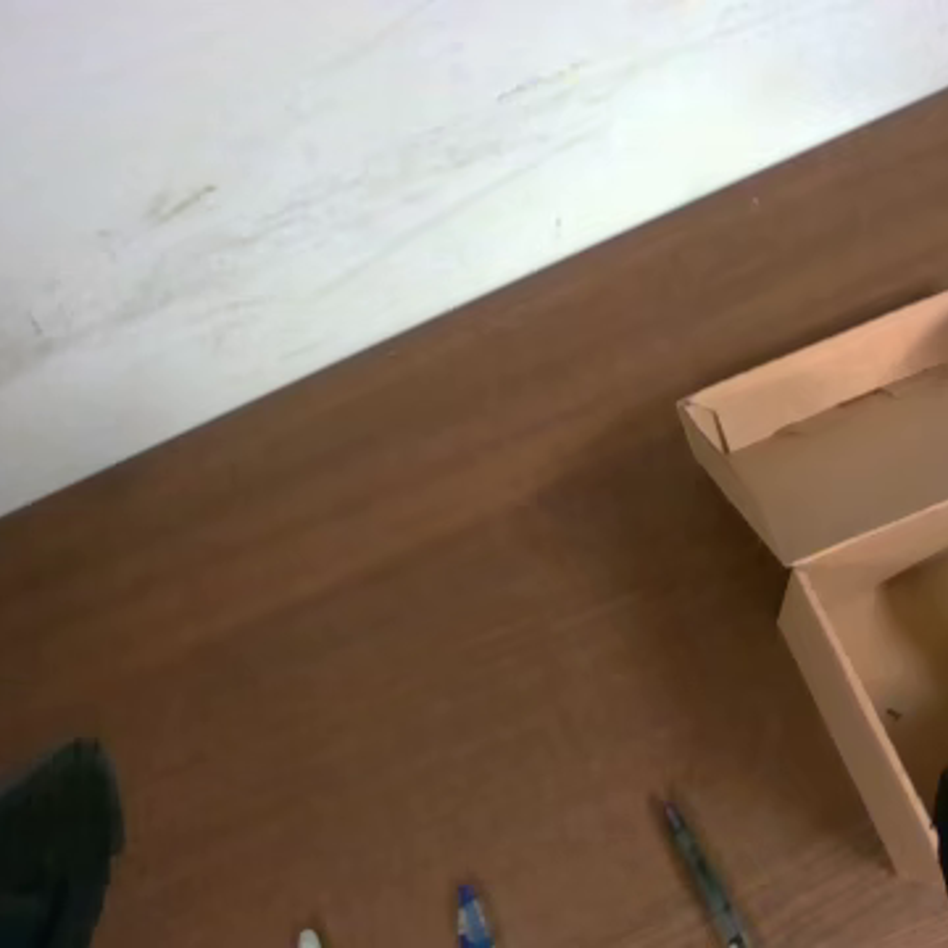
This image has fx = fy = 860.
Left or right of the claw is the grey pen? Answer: The grey pen? right.
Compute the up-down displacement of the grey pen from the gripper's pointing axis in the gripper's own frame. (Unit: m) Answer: Offset is 0.293m down.
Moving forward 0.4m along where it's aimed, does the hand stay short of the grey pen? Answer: No.
